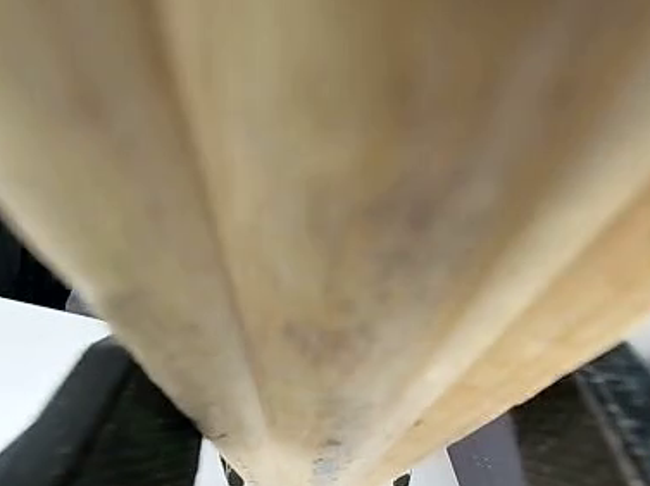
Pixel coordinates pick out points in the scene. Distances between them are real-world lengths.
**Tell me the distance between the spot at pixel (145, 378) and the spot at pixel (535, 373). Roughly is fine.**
48 mm

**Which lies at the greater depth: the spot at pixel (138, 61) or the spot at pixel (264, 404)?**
The spot at pixel (264, 404)

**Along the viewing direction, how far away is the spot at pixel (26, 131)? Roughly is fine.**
43 mm

